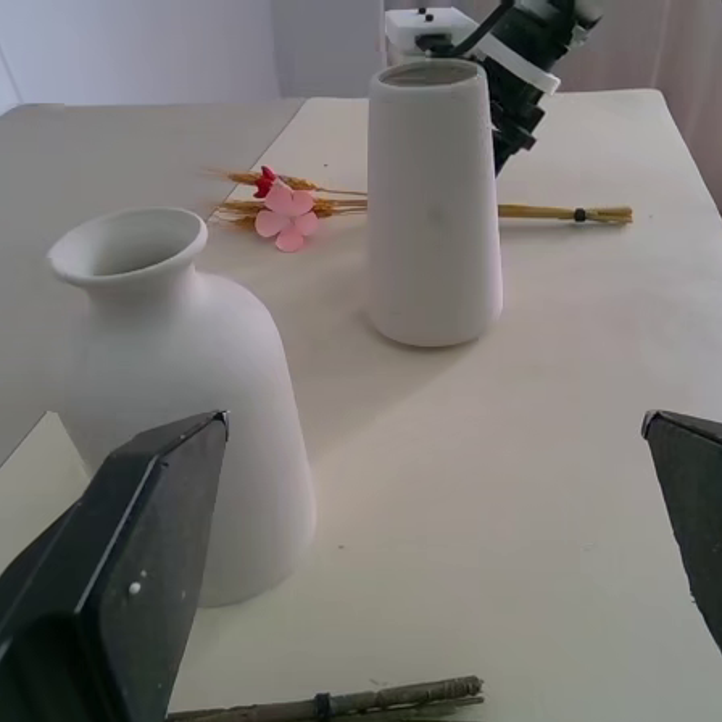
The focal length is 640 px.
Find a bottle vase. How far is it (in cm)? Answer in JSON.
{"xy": [255, 435], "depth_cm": 22.4}
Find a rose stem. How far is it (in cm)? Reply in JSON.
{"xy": [324, 709], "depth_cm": 21.0}
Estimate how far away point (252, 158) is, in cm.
61.6
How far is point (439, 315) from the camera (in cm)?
34.7
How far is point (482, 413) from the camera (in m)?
0.321
